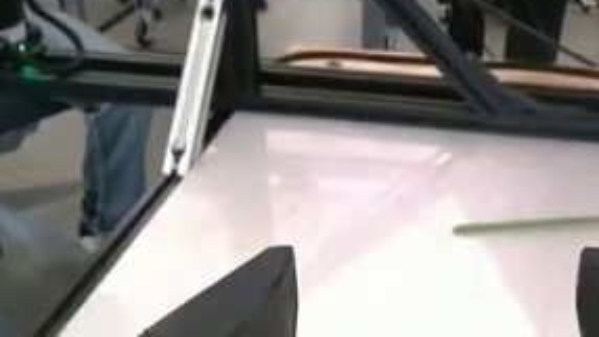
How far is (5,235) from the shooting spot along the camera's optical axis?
175.8cm

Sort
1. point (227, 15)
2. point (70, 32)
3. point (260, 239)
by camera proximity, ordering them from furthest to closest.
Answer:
1. point (70, 32)
2. point (227, 15)
3. point (260, 239)

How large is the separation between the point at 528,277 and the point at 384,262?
0.289 ft

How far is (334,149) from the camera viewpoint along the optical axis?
54.1 cm

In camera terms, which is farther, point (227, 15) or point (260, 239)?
point (227, 15)

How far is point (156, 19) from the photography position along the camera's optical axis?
336.6 centimetres

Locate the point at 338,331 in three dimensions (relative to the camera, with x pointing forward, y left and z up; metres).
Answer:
(0.366, -0.022, -0.088)

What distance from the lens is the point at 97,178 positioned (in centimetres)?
150.7

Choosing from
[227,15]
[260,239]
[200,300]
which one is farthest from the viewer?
[227,15]

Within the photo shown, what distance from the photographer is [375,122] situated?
22.73 inches

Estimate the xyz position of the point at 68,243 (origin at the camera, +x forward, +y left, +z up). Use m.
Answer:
(1.698, 0.551, -0.182)

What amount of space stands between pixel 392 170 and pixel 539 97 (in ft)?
0.537

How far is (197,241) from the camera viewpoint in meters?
0.441

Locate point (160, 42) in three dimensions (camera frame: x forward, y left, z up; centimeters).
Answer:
(308.9, 60.9, 56.1)

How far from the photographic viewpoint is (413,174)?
1.646 feet

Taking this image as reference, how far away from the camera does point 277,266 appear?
0.314 ft

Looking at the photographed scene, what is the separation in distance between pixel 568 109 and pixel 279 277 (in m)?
0.506

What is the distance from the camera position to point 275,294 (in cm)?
8.8

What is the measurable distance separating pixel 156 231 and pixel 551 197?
0.903ft

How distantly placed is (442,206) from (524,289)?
0.097 m

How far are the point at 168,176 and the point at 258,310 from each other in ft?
1.440
